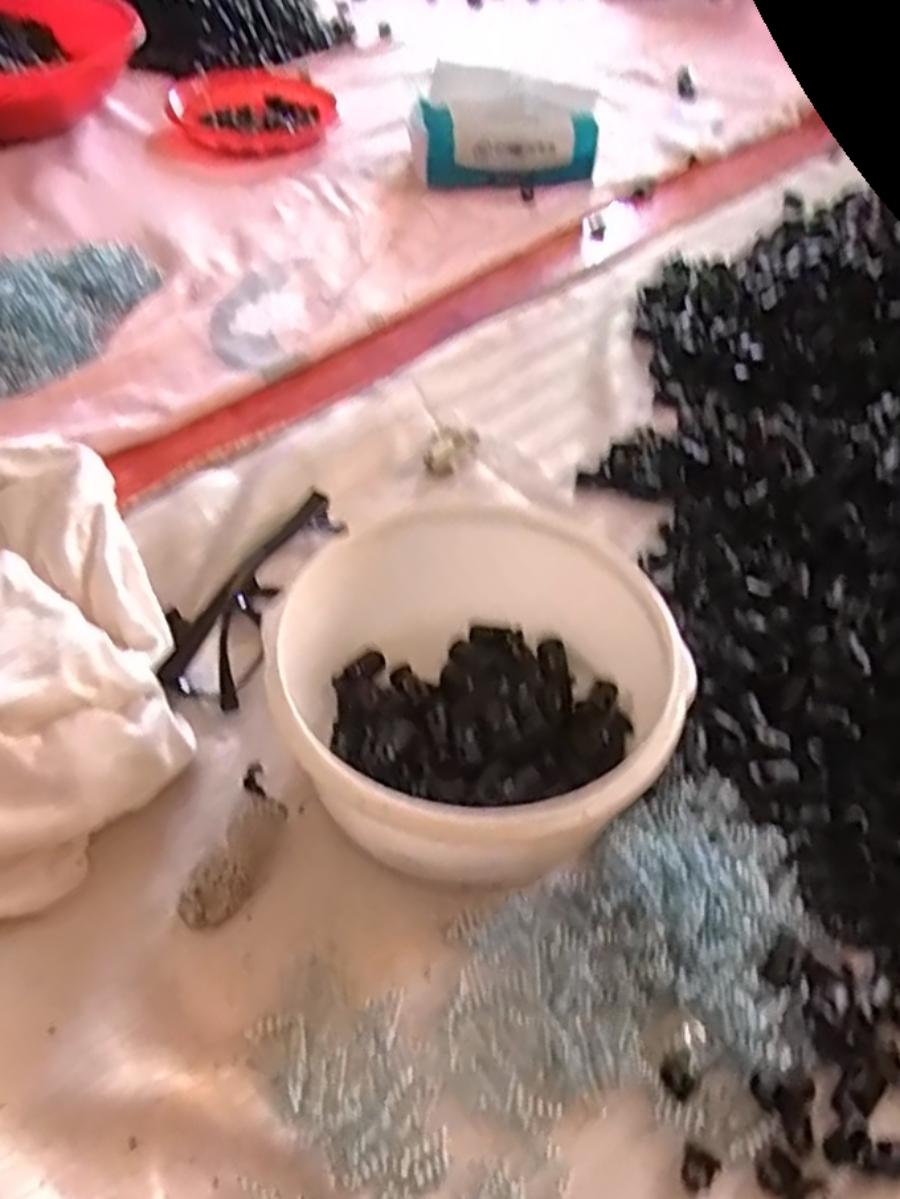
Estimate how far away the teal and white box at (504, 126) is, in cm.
76.7
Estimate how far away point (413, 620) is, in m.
0.33
